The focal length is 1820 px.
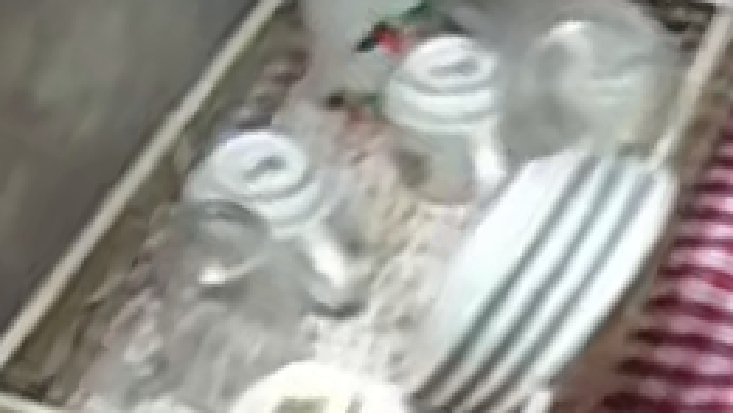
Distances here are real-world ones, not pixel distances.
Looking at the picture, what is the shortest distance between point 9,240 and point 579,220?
27.1 cm

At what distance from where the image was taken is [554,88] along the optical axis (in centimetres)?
90.4

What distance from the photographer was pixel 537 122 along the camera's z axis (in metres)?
0.915

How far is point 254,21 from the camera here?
97.2 cm

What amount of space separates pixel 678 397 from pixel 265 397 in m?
0.201

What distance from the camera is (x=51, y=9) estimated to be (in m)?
0.849

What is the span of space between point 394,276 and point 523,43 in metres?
0.156

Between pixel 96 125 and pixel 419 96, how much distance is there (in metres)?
0.168

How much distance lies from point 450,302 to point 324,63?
196mm

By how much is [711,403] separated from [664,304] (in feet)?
0.246

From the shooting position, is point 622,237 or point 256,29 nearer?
point 622,237

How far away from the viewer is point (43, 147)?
878 millimetres

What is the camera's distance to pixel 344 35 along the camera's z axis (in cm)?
98.5

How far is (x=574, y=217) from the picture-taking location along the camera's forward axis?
0.848 m

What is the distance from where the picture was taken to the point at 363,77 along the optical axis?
992mm

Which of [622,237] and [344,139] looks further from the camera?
[344,139]

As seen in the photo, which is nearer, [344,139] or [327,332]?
[327,332]

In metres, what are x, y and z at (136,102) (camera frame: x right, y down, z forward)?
(-0.120, -0.054, 0.947)

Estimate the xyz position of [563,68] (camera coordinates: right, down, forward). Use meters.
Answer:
(0.097, -0.068, 0.902)

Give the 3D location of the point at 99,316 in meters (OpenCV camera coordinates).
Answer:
(-0.133, 0.055, 0.909)

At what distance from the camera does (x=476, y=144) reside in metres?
0.943
